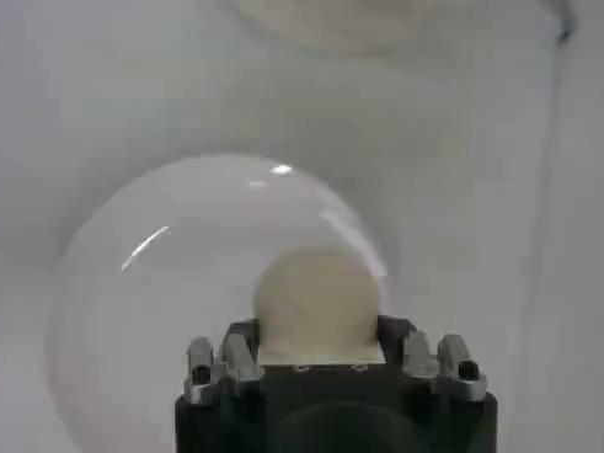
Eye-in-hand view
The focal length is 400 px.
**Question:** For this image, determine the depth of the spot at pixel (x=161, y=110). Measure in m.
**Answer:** From the lens, the spot at pixel (x=161, y=110) is about 0.369 m away.

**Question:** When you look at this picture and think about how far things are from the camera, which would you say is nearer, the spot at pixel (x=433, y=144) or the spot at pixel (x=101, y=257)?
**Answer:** From the camera's viewpoint, the closer of the spot at pixel (x=433, y=144) and the spot at pixel (x=101, y=257) is the spot at pixel (x=101, y=257).

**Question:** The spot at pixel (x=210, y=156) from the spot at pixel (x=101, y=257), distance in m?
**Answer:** distance from the spot at pixel (x=210, y=156) to the spot at pixel (x=101, y=257) is roughly 0.128 m

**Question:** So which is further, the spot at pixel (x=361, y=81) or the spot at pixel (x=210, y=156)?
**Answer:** Depth comparison of the spot at pixel (x=361, y=81) and the spot at pixel (x=210, y=156): the farther is the spot at pixel (x=361, y=81).

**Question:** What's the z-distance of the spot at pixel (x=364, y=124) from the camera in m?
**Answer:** The camera sees the spot at pixel (x=364, y=124) at a depth of 0.422 m.

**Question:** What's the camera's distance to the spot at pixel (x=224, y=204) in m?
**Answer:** The distance between the camera and the spot at pixel (x=224, y=204) comes out to 0.374 m.

